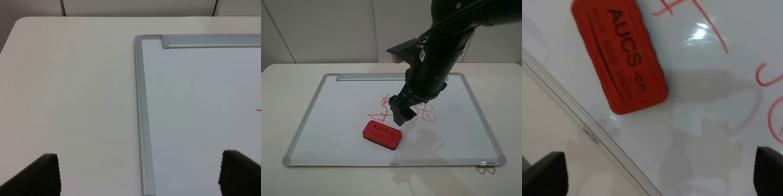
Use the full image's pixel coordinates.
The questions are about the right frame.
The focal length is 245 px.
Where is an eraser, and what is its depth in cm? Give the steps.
Location: (620, 55)
Opposite edges: (592, 61), (650, 39)
Apparent size = √((650 - 592)² + (61 - 39)²) = 62 px
Real size ≈ 5.7 cm
Distance = focal length × real size / apparent size = 245 × 5.7 / 62 = 22.5 cm
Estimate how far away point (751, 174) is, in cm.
25.0
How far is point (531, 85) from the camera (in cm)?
25.9
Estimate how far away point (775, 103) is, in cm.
23.7
